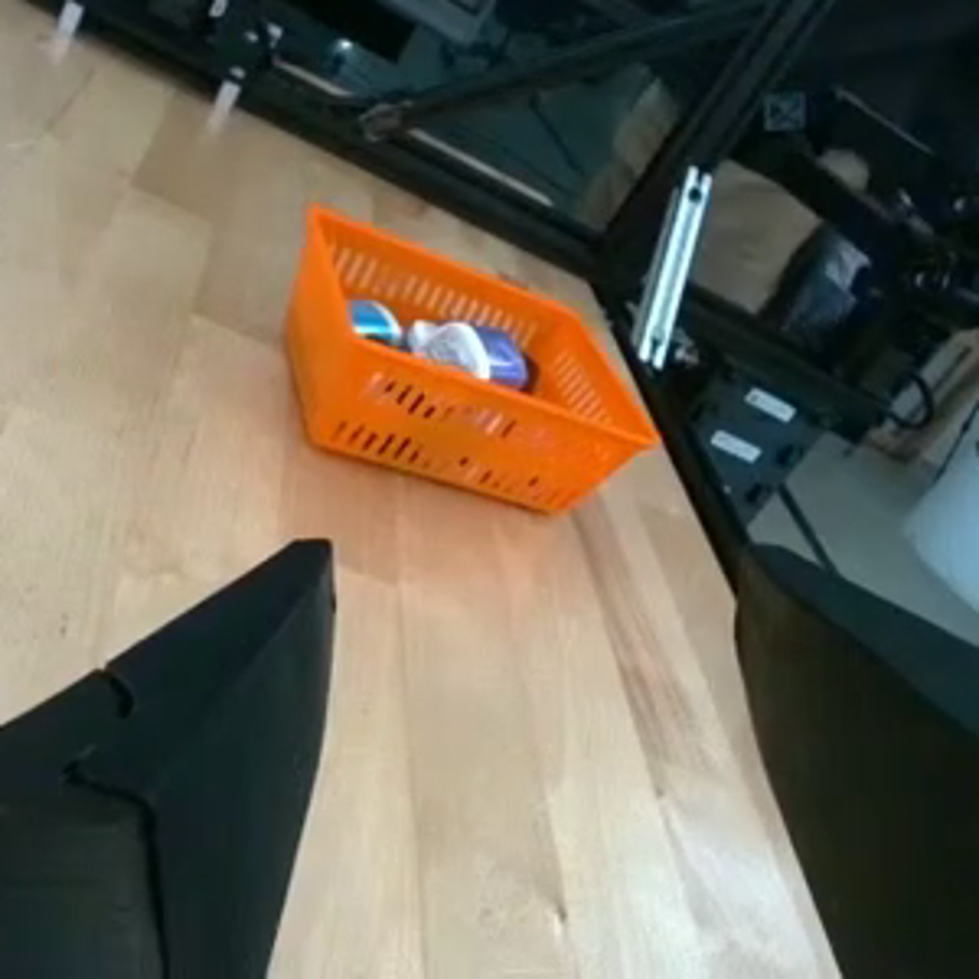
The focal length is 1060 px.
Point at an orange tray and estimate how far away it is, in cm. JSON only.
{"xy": [406, 412], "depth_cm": 41.5}
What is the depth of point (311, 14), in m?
1.043
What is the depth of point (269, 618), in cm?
8.5
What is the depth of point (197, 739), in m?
0.065
